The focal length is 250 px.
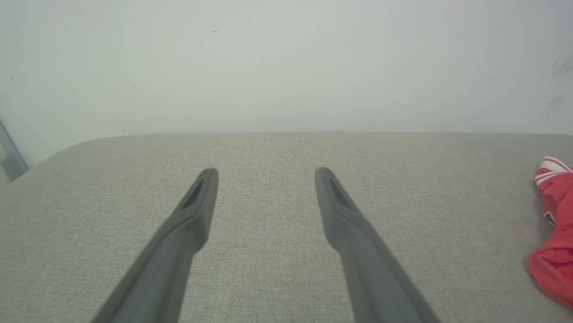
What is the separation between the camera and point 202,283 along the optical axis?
20.0 centimetres

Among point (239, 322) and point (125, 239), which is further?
point (125, 239)

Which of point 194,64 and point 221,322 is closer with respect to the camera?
point 221,322

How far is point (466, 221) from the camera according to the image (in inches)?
10.37

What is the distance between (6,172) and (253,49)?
779 mm

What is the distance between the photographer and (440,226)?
0.26 m

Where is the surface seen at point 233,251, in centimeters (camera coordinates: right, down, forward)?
(-5.0, 8.4, 22.5)

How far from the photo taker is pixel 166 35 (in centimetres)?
51.3

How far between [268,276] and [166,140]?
1.064ft

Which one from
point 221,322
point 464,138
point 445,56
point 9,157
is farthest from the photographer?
point 9,157

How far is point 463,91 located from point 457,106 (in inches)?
1.52

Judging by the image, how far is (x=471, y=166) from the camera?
1.170 feet

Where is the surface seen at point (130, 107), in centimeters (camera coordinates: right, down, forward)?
(-39.6, -13.5, 59.5)

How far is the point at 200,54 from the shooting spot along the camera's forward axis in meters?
0.54

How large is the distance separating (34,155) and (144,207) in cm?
70.0

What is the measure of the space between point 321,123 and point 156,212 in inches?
18.36

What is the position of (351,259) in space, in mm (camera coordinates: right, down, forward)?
(19, 29, 74)

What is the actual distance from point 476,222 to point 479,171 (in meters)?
0.12

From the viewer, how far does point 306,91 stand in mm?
592

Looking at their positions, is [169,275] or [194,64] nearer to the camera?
[169,275]

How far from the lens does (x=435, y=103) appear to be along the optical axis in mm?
623

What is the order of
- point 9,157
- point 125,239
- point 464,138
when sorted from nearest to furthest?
point 125,239 → point 464,138 → point 9,157

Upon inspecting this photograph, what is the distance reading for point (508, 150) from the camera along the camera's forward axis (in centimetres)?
40.9
